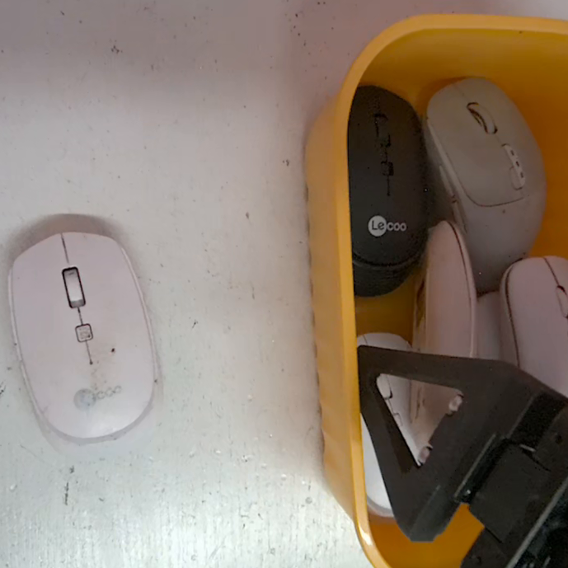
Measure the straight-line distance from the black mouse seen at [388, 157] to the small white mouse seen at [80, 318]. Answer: 164 millimetres
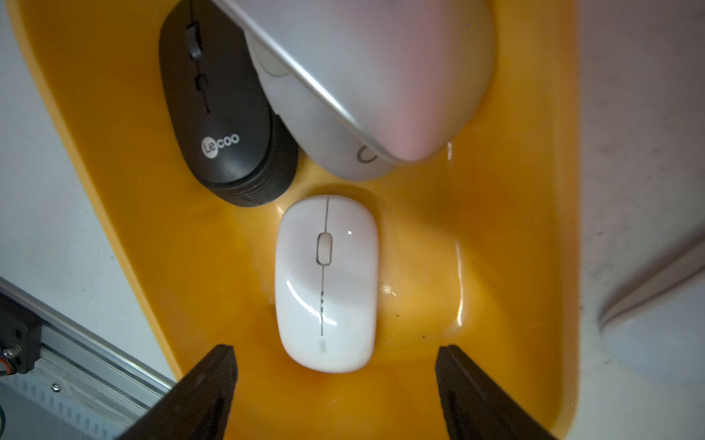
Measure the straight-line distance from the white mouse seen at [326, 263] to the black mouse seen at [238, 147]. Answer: 72 millimetres
